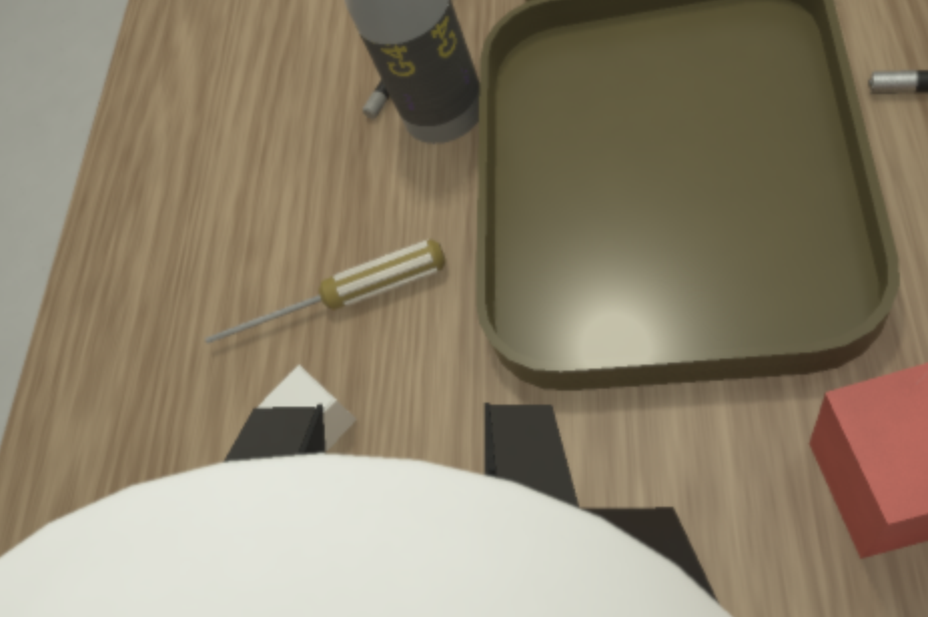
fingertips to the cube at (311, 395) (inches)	9.1
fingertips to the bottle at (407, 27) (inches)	11.0
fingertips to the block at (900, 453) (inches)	7.8
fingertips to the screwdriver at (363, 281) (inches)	10.4
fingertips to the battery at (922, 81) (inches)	13.8
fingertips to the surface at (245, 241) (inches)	13.2
